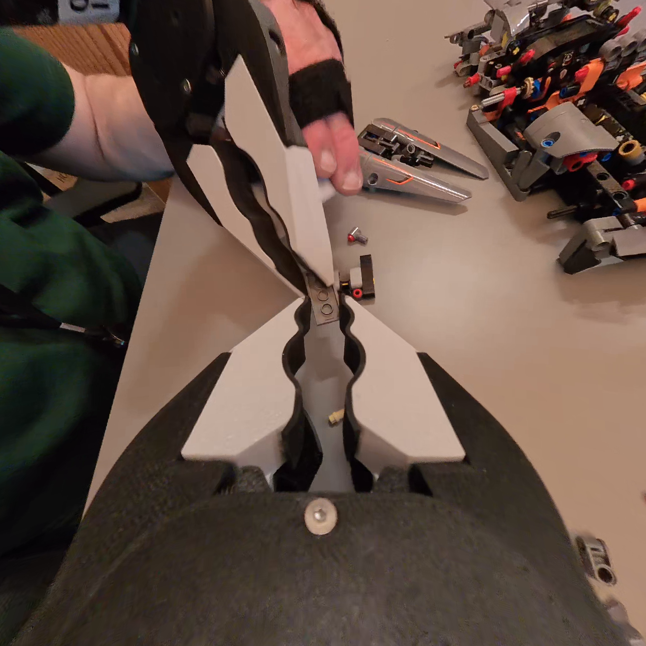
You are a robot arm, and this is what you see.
(1) Tell me the depth offset from the small dark studded plate seen at (325, 309) to the spot at pixel (512, 281). In centimeters, please. Round it.
Solution: 2cm.
(2) Compute the depth of the spot at pixel (203, 58) in camera coordinates. In centimeters, please. Round it.
Solution: 12cm.
(3) Length of the straight line joining the small dark studded plate seen at (325, 309) and the grey-red pin seen at (358, 237)? In centimeters, please. Round it.
Solution: 9cm.
(4) Do you think the spot at pixel (57, 322) or the spot at pixel (119, 168) is closer to the camera?
Solution: The spot at pixel (57, 322).
(5) Estimate depth: the grey-red pin seen at (358, 237). In centimeters, please. Round it.
Solution: 22cm.
(6) Please report the distance between the lens and the spot at pixel (1, 583). In centimeters, please. Round it.
Solution: 22cm.
(7) Depth of the spot at pixel (547, 480) minus depth of the spot at pixel (490, 477)? In centimeters, please. Round it.
Solution: 7cm.
